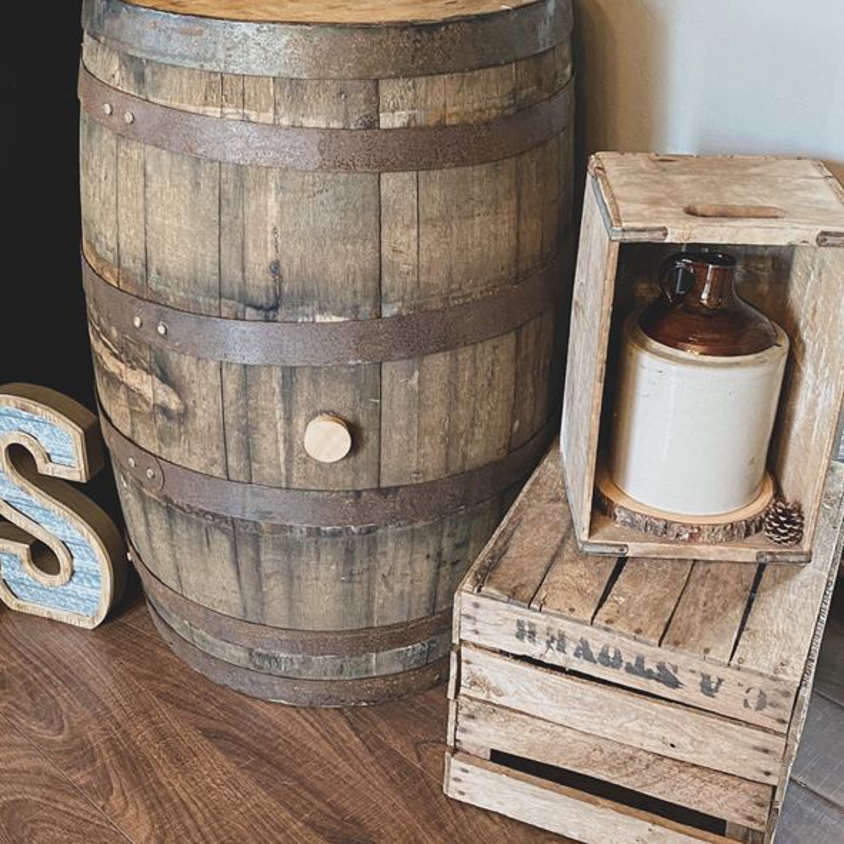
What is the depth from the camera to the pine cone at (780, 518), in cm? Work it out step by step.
Edge pixels: (781, 498), (781, 545)
True size across the line of sight ~ 5.3 cm
Apparent size = 545 - 498 = 47 px
Focal length ~ 1200 px
Distance from the camera = focal length * true size / apparent size = 1200 * 5.3 / 47 = 135.3 cm
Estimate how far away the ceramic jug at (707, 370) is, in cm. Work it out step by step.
Edge pixels: (714, 250), (685, 523)
True size across the line of sight ~ 30.8 cm
Apparent size = sqrt((714 - 685)**2 + (523 - 250)**2) = 275 px
Distance from the camera = focal length * true size / apparent size = 1200 * 30.8 / 275 = 134.4 cm
